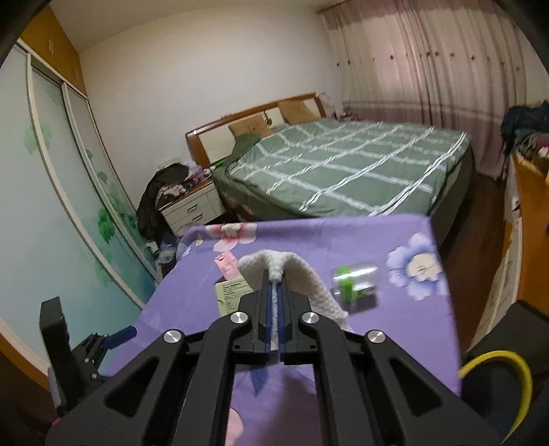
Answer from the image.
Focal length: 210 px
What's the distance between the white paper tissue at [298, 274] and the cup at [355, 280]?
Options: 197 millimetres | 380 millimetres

197 millimetres

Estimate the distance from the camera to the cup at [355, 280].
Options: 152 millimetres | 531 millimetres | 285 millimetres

285 millimetres

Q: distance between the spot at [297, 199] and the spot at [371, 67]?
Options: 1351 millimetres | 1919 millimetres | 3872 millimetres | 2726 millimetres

2726 millimetres

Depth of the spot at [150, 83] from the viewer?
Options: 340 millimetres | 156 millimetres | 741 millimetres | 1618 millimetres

1618 millimetres

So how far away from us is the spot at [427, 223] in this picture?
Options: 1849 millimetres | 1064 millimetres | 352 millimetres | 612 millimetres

352 millimetres

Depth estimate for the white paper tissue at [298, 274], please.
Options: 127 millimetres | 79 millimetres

127 millimetres

